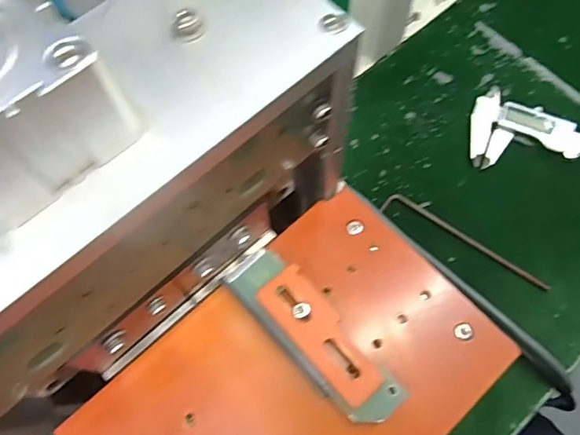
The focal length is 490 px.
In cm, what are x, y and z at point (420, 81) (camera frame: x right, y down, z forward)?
(12.3, -12.9, 46.7)

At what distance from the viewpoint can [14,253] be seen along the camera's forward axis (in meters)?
0.155

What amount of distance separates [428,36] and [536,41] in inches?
4.04

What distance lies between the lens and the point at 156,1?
190 millimetres

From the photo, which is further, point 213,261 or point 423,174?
point 423,174

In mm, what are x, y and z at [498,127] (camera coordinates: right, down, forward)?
(184, -79, 435)

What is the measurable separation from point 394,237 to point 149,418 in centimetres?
17.0

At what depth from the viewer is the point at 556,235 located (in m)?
0.406

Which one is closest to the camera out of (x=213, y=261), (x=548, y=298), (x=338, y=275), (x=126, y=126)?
(x=126, y=126)

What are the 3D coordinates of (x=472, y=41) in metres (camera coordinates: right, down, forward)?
(0.178, -0.172, 0.482)

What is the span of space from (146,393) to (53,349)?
0.082 metres

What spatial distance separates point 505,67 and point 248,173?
363 mm

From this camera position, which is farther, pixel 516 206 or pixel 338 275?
pixel 516 206

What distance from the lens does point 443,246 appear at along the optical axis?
408 mm

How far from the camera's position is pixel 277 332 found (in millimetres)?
264

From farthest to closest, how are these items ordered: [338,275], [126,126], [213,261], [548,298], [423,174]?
1. [423,174]
2. [548,298]
3. [338,275]
4. [213,261]
5. [126,126]

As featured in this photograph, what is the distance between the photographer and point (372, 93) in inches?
18.04

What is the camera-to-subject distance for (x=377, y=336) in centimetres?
27.2

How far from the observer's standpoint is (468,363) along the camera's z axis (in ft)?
0.872

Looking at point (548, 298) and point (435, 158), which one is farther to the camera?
point (435, 158)

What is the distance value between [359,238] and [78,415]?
18.4 cm

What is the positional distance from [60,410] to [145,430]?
0.049m

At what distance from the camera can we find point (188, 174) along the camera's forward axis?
0.167 metres
